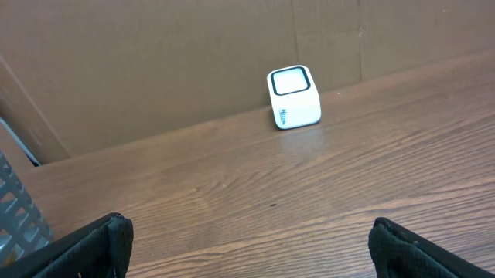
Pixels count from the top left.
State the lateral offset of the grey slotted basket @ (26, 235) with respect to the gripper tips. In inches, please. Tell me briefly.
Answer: Close to 10 in left.
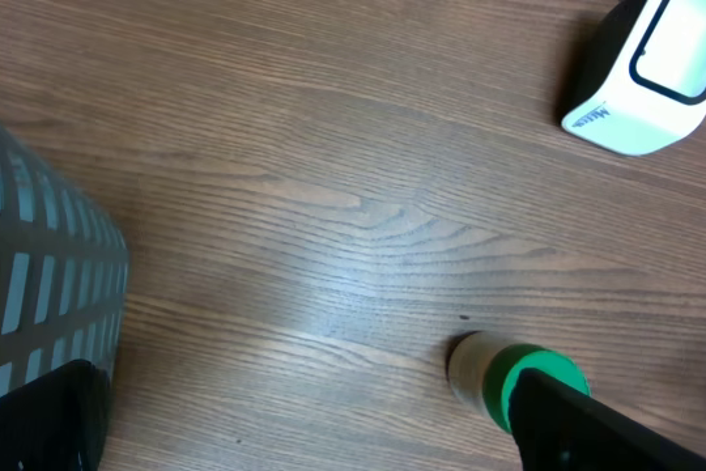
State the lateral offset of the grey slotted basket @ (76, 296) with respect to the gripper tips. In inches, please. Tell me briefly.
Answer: Close to 5 in left.
